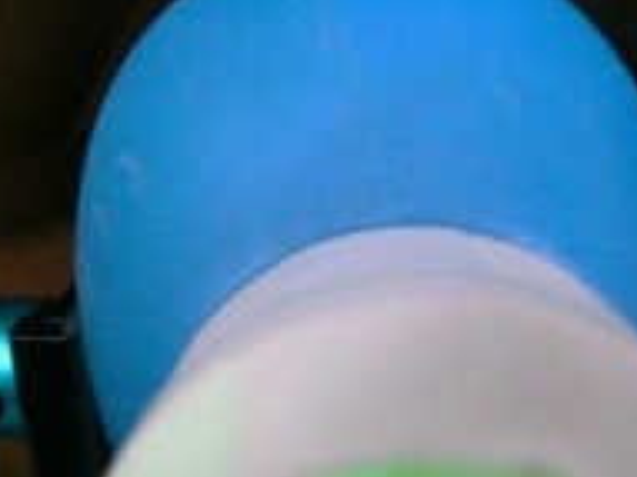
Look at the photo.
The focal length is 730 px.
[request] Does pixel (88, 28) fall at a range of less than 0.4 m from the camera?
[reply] yep
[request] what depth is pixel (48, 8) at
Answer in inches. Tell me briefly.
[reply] The estimated depth of pixel (48, 8) from the camera is 6.2 in.
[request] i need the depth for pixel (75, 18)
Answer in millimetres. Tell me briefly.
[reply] The estimated depth of pixel (75, 18) from the camera is 173 mm.
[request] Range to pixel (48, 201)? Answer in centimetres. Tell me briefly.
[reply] From where the picture was taken, pixel (48, 201) is about 17.9 cm away.
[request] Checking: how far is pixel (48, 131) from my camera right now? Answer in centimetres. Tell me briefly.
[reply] Pixel (48, 131) is at a depth of 19.6 cm.
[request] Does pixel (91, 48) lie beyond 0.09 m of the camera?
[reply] yep
